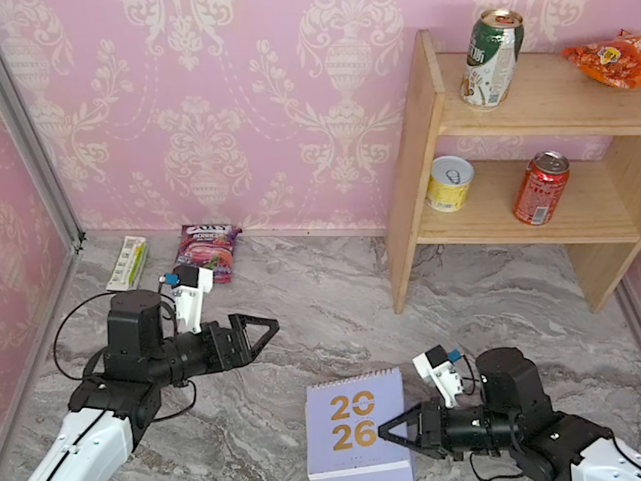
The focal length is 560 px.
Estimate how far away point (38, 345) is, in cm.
111.1
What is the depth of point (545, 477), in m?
0.604
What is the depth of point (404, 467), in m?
0.742
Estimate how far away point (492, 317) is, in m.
1.093
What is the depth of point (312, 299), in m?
1.117
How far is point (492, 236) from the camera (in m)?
0.930
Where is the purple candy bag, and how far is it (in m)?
(218, 255), 1.147 m
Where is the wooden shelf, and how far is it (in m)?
(492, 219), 0.956 m
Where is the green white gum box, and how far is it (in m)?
(125, 274), 1.104 m
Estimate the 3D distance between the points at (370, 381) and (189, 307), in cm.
28.8
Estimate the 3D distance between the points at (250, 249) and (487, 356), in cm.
64.9
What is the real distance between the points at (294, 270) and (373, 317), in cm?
19.9
